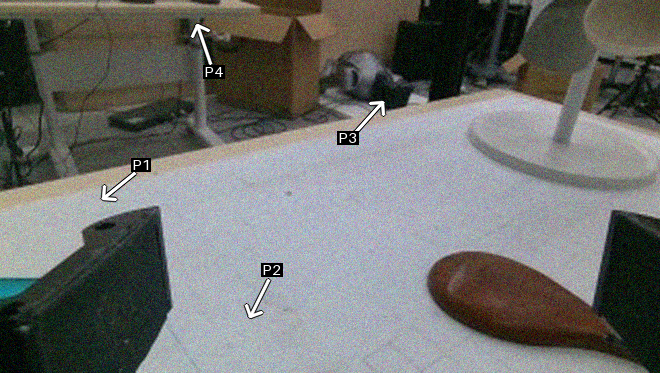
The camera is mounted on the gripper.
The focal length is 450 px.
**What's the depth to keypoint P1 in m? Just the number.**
0.36

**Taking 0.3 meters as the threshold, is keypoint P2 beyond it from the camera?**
No

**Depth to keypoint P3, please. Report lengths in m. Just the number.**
2.62

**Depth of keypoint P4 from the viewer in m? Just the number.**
1.85

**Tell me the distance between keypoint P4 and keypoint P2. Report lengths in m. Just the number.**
1.83

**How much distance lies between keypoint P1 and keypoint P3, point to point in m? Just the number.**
2.37

